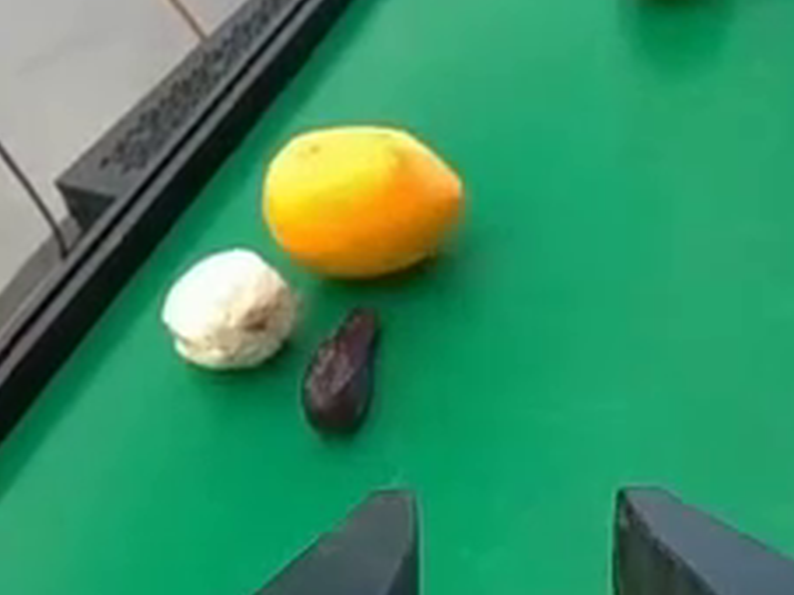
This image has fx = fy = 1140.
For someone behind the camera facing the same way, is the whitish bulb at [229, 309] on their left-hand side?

yes

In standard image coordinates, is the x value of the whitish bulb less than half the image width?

yes

